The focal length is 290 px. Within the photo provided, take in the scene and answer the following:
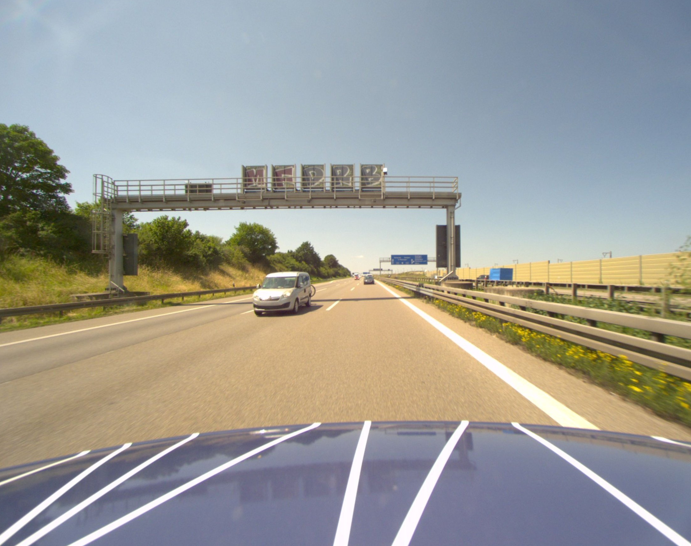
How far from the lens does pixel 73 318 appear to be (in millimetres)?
13710

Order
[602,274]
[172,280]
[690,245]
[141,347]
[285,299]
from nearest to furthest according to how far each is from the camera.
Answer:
[690,245] < [141,347] < [285,299] < [172,280] < [602,274]

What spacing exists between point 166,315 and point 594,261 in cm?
4375

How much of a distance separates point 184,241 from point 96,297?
14.8 meters

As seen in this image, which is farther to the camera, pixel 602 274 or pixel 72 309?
pixel 602 274

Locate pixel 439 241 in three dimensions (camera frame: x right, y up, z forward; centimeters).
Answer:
(607, 195, 1781)

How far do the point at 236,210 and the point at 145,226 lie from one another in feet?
62.6

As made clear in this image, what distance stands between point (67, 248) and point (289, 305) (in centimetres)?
2046

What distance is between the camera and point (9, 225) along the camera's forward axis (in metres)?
19.4

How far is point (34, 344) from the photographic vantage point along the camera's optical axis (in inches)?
351

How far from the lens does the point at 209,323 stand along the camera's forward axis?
11.5 meters

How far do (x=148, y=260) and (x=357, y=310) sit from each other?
24.2 metres

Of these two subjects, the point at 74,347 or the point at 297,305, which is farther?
the point at 297,305

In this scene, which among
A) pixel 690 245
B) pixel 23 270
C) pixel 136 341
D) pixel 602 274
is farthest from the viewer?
pixel 602 274

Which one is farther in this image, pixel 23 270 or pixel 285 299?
pixel 23 270

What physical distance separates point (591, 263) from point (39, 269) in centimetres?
5127

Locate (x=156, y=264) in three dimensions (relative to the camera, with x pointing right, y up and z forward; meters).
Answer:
(-17.51, 0.74, 28.51)

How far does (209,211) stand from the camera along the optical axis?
63.2 feet

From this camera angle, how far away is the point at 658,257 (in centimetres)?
2520

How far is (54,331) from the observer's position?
11.2 metres

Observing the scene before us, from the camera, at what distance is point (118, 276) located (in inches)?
719

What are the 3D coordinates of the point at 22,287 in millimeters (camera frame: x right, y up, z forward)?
(-16638, -773, 16353)

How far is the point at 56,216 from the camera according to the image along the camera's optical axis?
23.7 metres
